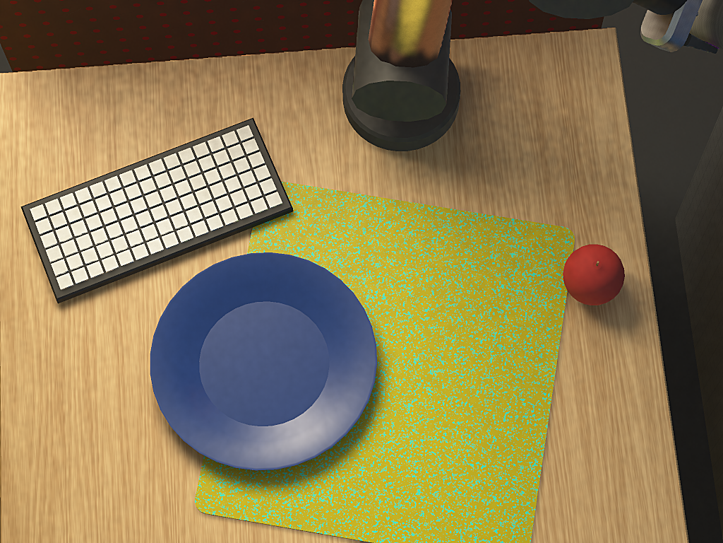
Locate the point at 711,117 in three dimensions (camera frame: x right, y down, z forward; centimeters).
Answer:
(58.6, -25.7, 295.2)

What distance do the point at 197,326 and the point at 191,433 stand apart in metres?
0.13

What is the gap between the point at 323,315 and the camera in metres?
2.07

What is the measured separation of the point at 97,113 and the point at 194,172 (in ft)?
0.51

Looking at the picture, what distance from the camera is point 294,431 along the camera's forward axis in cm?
202.5

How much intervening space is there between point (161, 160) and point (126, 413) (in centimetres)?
31.3

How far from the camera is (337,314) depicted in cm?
206.9

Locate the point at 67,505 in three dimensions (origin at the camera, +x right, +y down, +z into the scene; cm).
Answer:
(-33.5, 26.6, 201.0)

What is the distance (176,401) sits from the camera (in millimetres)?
2033

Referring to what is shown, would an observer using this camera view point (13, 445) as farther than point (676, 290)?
No

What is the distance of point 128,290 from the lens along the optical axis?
2.10 meters

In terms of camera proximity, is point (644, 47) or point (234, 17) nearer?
point (234, 17)

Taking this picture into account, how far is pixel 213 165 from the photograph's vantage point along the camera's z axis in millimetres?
2131

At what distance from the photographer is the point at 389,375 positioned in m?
2.06

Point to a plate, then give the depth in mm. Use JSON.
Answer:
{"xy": [263, 361], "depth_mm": 2059}

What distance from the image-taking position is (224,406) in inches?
80.37

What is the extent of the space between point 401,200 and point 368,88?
0.17 metres

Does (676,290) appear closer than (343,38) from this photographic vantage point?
No
